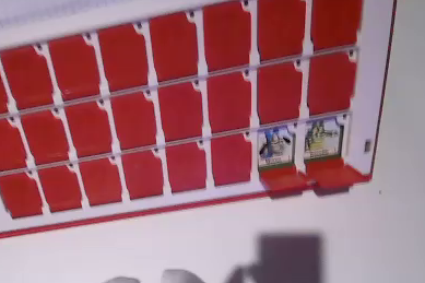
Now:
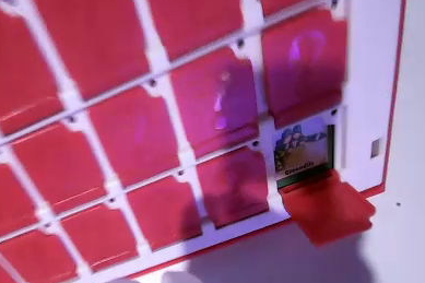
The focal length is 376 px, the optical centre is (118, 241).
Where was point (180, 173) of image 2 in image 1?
[247, 134]
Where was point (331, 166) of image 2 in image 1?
[339, 154]
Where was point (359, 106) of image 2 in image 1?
[359, 116]
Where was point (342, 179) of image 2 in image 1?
[344, 164]
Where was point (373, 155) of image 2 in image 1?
[365, 151]
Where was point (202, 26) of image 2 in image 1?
[281, 47]
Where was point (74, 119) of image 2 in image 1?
[199, 83]
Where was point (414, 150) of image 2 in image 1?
[393, 164]
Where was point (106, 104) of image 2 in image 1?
[219, 78]
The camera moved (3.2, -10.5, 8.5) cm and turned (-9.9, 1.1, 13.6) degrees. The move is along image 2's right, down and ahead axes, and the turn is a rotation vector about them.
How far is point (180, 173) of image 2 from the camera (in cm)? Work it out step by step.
In image 1: (247, 134)
Lens distortion: small
Without the rotation = (247, 134) rotated by (9.9, -1.1, -13.6) degrees = (210, 31)
Shift in y = 31 - 173 = -142 px
Pixels from centre = 31 - 241 = -210 px
Depth = (focal length · move down - pixels from centre · move ahead) / shift = (376 · (-10.5) - (-210) · 8.5) / (-142) = (-3948 - (-1785)) / (-142) = -2163 / (-142) = 15.2 cm
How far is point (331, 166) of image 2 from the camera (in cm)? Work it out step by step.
In image 1: (339, 154)
Lens distortion: small
Without the rotation = (339, 154) rotated by (9.9, -1.1, -13.6) degrees = (308, 31)
Shift in y = 31 - 166 = -135 px
Pixels from centre = 31 - 241 = -210 px
Depth = (focal length · move down - pixels from centre · move ahead) / shift = (376 · (-10.5) - (-210) · 8.5) / (-135) = (-3948 - (-1785)) / (-135) = -2163 / (-135) = 16.0 cm
